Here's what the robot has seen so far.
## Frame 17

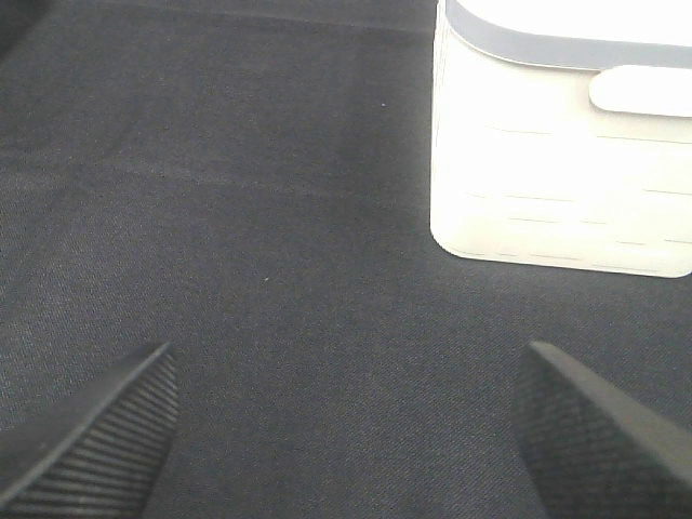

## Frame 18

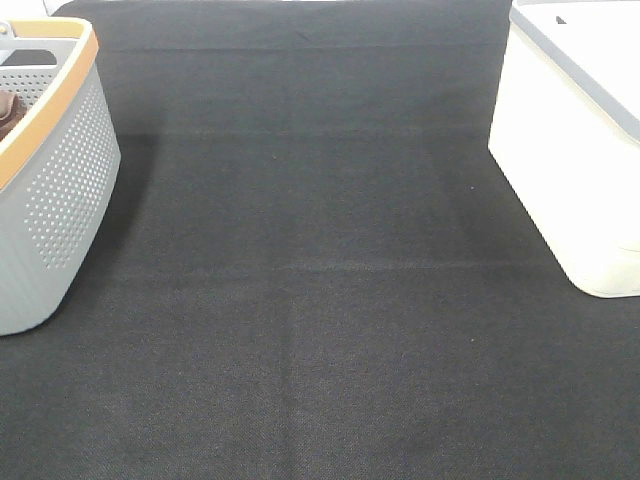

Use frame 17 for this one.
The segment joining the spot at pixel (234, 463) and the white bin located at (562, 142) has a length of 28.4 centimeters.
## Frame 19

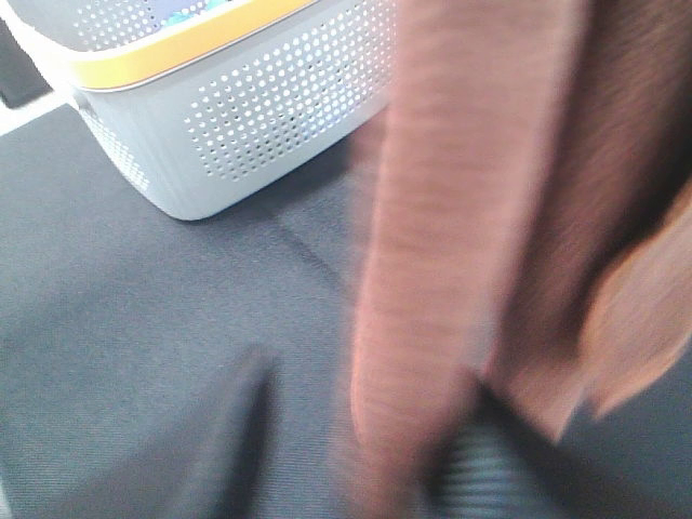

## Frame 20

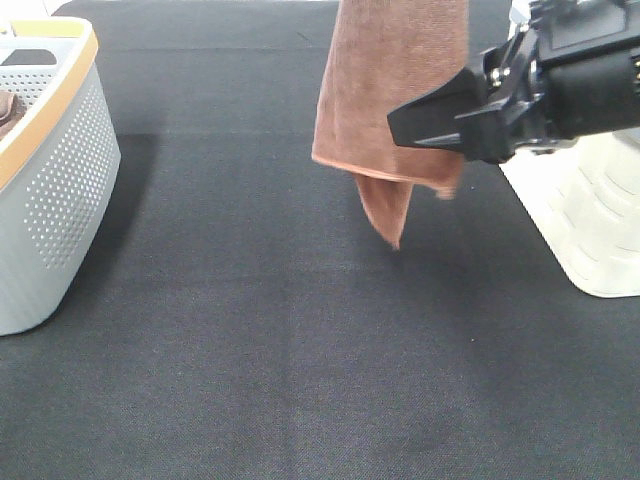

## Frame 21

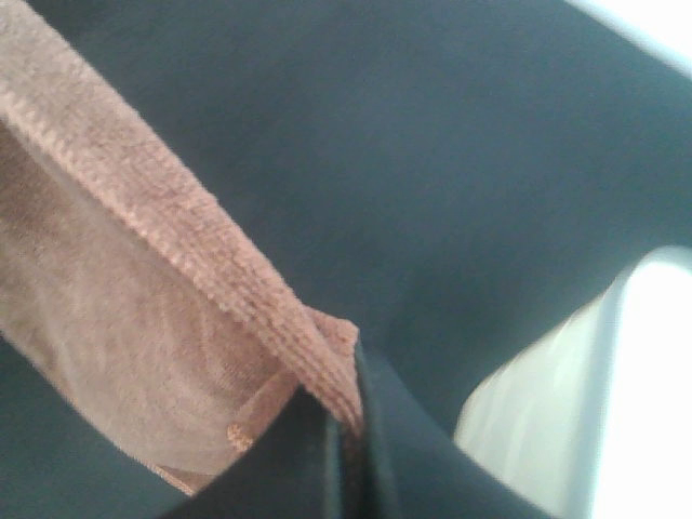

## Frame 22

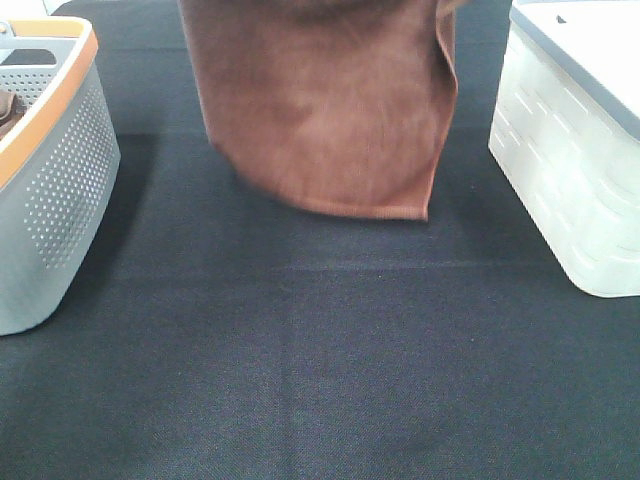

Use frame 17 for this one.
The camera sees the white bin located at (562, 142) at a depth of 32.6 centimeters.
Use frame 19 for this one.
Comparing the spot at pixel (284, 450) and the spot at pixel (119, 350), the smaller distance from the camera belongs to the spot at pixel (284, 450).
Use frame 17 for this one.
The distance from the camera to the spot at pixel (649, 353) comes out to 39.4 centimeters.
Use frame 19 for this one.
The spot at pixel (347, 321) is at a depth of 45.4 centimeters.
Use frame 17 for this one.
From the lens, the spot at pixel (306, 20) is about 68.9 centimeters away.
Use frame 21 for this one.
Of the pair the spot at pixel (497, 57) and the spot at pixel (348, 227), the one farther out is the spot at pixel (497, 57).
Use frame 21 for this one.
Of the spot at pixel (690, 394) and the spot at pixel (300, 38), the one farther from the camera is the spot at pixel (300, 38).
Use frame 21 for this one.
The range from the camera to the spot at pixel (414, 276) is 53.8 centimeters.
